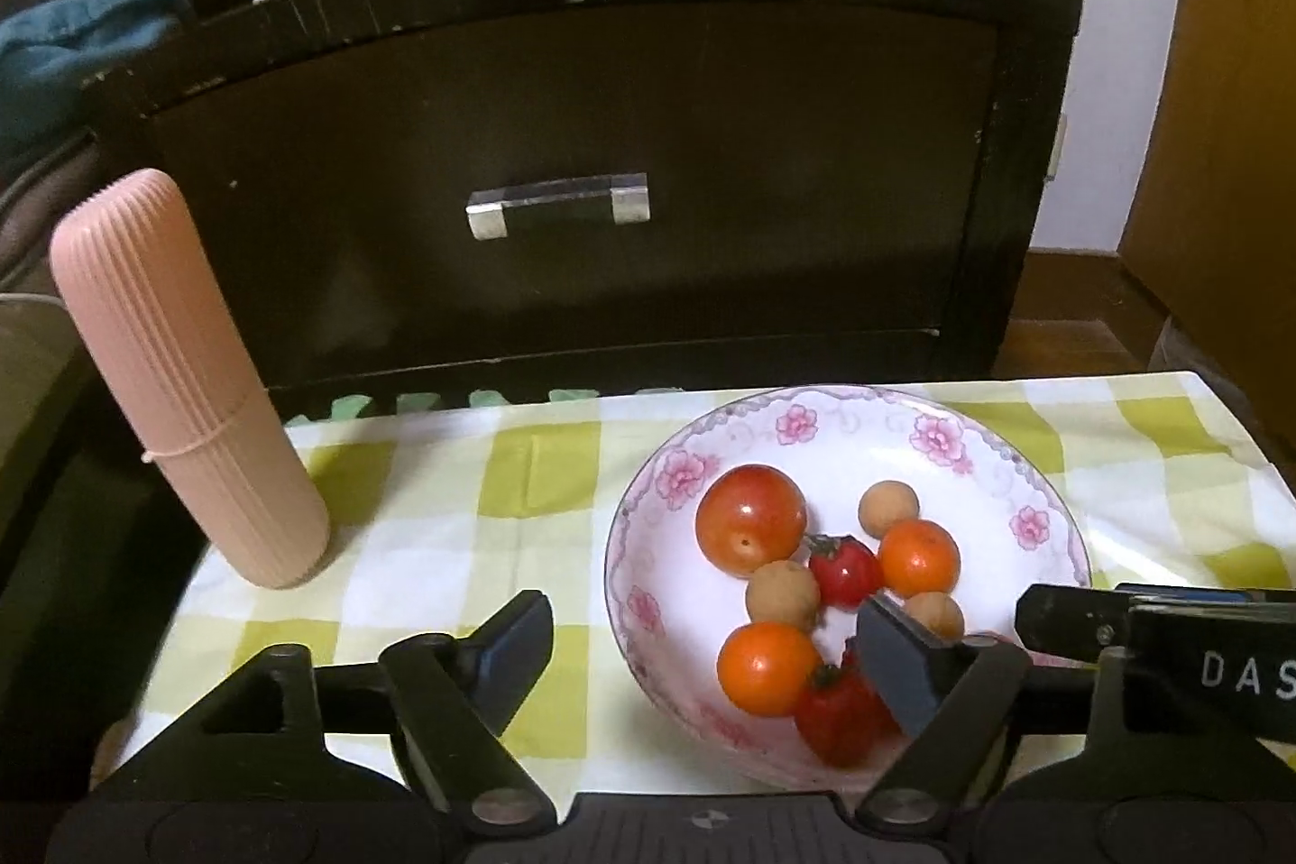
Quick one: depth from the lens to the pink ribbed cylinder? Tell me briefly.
Approximately 18.9 cm.

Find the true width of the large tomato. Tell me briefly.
Around 4.3 cm, I'd say.

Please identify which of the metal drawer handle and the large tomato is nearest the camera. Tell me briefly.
The large tomato is in front.

